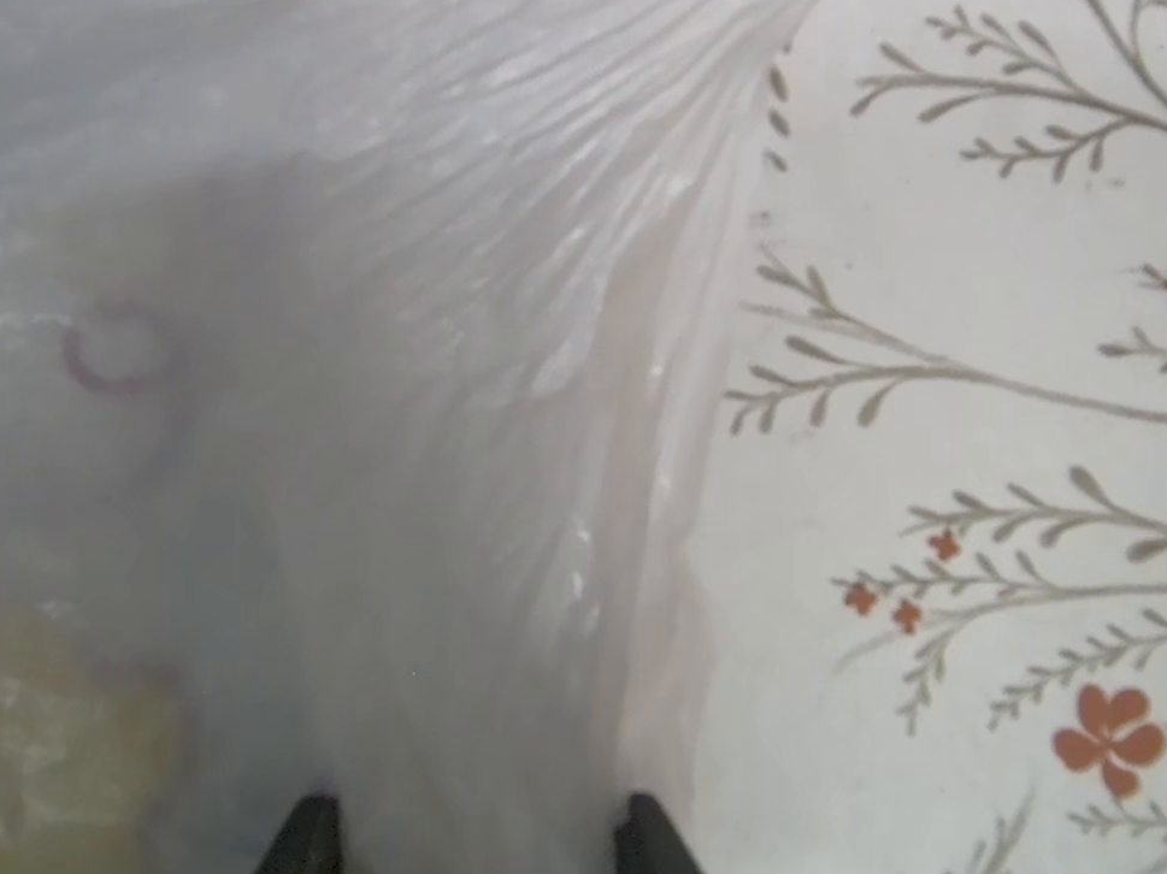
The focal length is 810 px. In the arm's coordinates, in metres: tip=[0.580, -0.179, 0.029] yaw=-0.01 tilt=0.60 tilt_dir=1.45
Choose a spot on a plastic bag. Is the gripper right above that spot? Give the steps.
Plastic bag: pixel (354, 123)
Spot straight below the gripper: (469, 833)
Gap right in the picture ≈ -0.014 m
Gap up in the picture ≈ 0.081 m
Picture right, in the arm's axes = (cos(yaw), sin(yaw)) = (cos(-0.01), sin(-0.01)) = (1.000, -0.010)
Picture up, in the arm's axes = (-sin(yaw), cos(yaw)) = (0.010, 1.000)
Move = gap right × picture right + gap up × picture up = -0.014 × (1.000, -0.010) + 0.081 × (0.010, 1.000) = (-0.013, 0.081) m
Target = tip + move = (0.580, -0.179) + (-0.013, 0.081) = (0.567, -0.098) m
Length of the move = √((-0.013)² + 0.081²) = 0.082 m
Lined up (within 0.02 m)? 0.082 ≥ 0.02, so no
